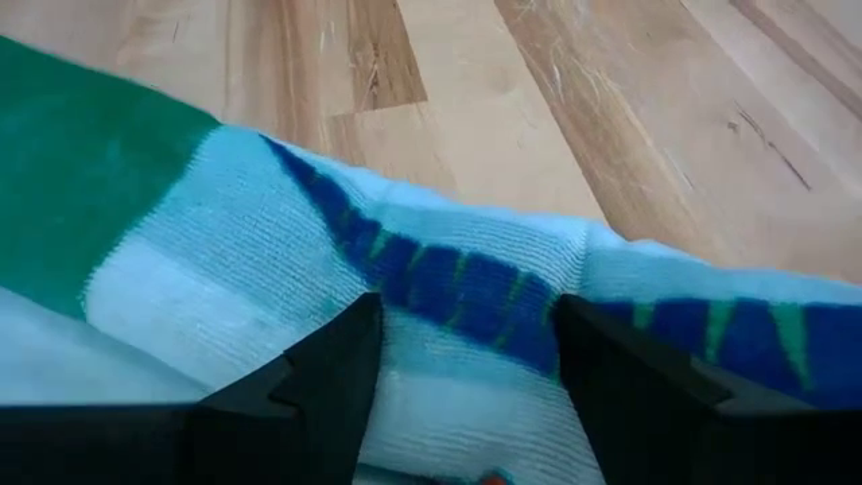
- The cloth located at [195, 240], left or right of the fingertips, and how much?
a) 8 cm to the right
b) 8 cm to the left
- b
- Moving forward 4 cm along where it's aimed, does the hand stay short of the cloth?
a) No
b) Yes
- a
